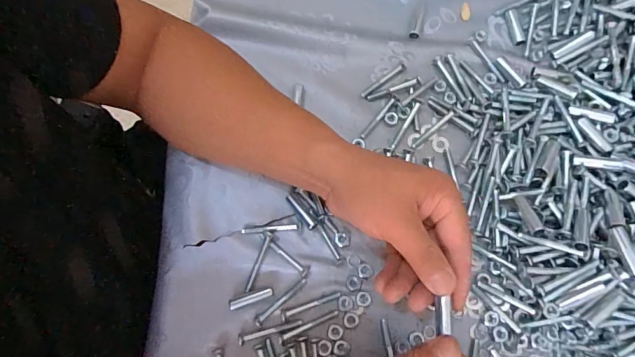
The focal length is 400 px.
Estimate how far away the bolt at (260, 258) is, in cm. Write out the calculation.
Edges: (269, 232), (247, 292)
Real size ≈ 5.8 cm
Size in pixels = √((269 − 247)² + (292 − 232)²) = 64 px
Distance = focal length × real size ÷ size in pixels = 400 × 5.8 ÷ 64 = 36.2 cm
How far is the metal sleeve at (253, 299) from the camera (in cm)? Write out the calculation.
Edges: (229, 306), (272, 289)
Real size ≈ 4.1 cm
Size in pixels = √((272 − 229)² + (306 − 289)²) = 46 px
Distance = focal length × real size ÷ size in pixels = 400 × 4.1 ÷ 46 = 35.7 cm
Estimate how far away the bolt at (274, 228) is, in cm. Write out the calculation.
Edges: (241, 230), (300, 226)
Real size ≈ 5.5 cm
Size in pixels = √((300 − 241)² + (230 − 226)²) = 59 px
Distance = focal length × real size ÷ size in pixels = 400 × 5.5 ÷ 59 = 37.3 cm
